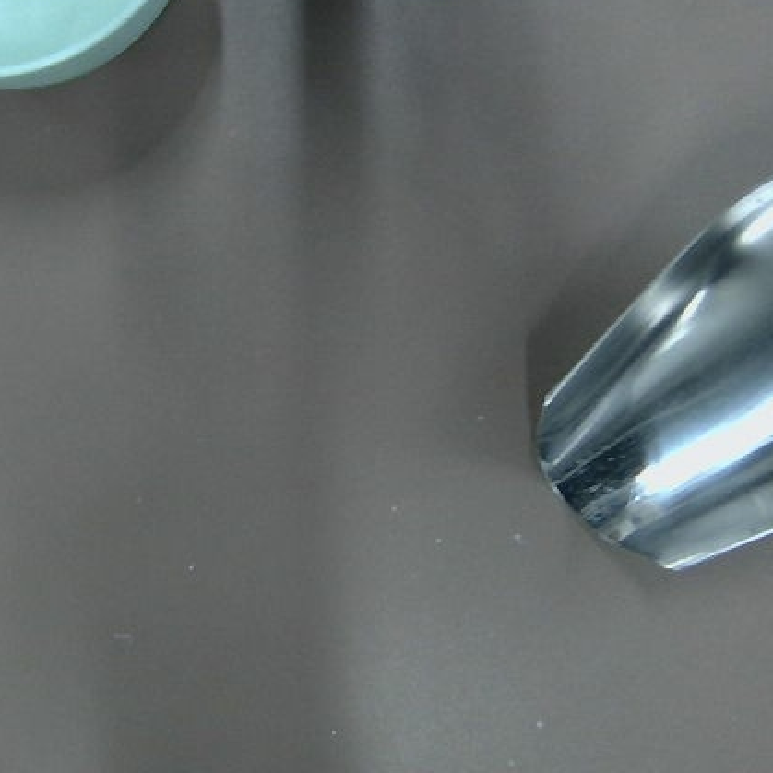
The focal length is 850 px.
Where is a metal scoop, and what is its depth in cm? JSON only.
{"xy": [714, 423], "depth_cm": 28.9}
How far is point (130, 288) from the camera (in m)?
0.345
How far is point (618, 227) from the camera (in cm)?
33.2
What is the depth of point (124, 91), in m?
0.354
